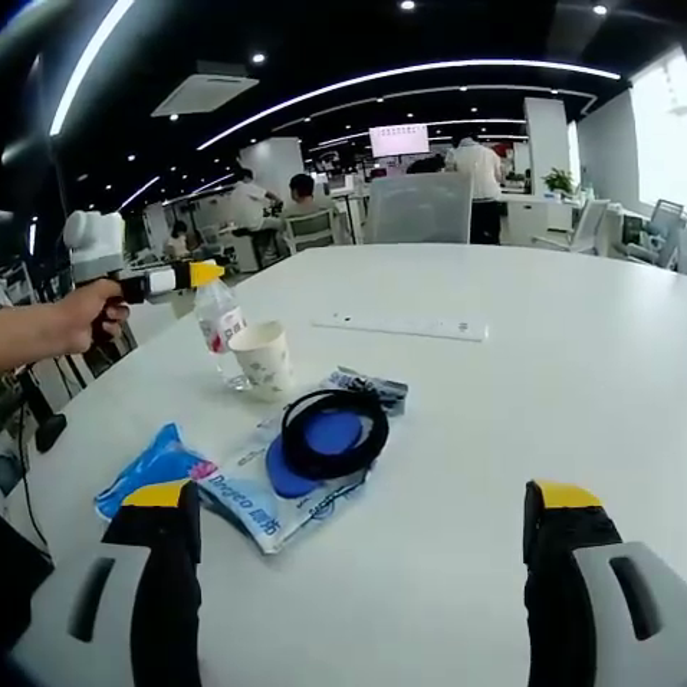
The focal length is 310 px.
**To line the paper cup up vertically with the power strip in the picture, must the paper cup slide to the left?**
no

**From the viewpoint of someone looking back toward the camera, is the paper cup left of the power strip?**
no

